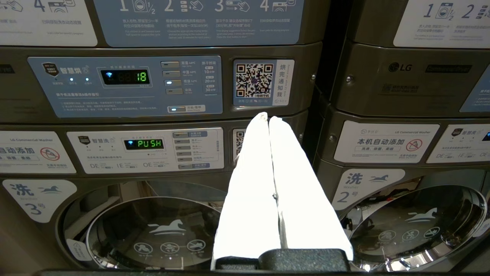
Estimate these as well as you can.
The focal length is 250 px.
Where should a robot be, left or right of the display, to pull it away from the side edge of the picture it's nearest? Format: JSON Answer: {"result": "right"}
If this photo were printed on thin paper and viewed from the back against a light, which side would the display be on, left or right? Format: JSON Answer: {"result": "right"}
